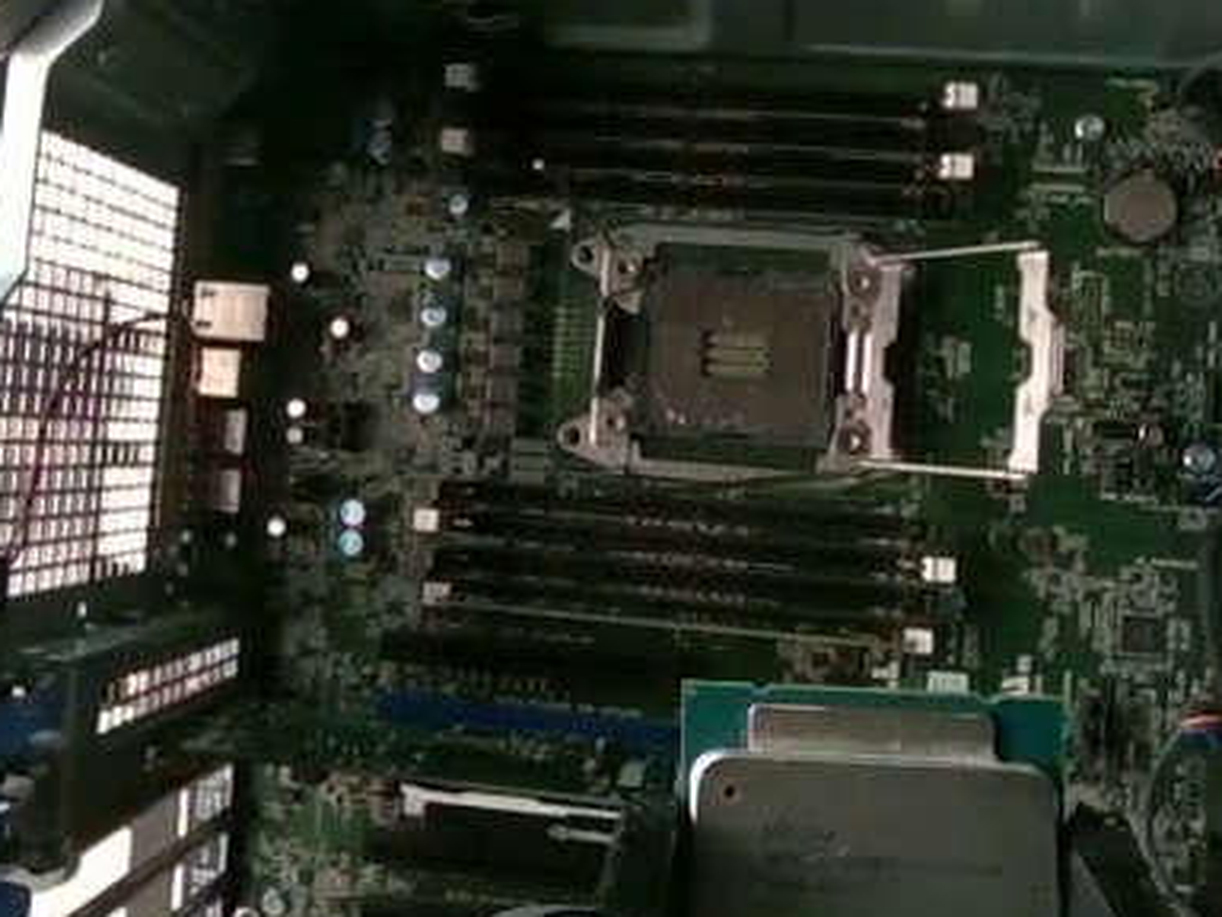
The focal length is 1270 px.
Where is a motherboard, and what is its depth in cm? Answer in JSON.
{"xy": [653, 377], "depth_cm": 37.9}
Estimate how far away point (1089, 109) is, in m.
0.369
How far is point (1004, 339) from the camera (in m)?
0.368
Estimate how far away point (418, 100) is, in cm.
39.5
